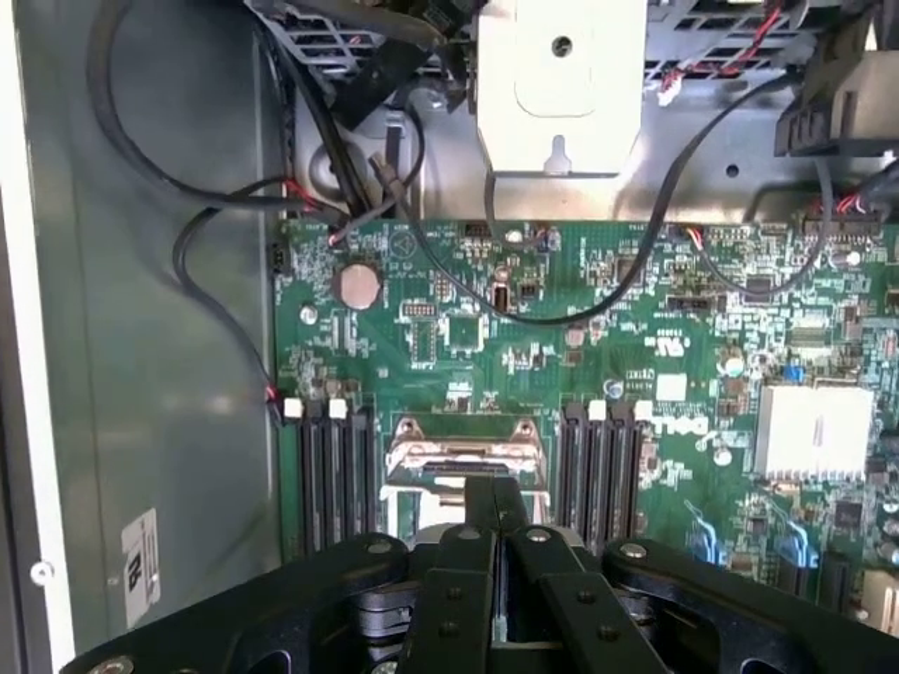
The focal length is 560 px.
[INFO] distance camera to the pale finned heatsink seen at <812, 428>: 24.8 centimetres
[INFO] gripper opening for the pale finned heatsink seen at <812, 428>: 5.1 centimetres
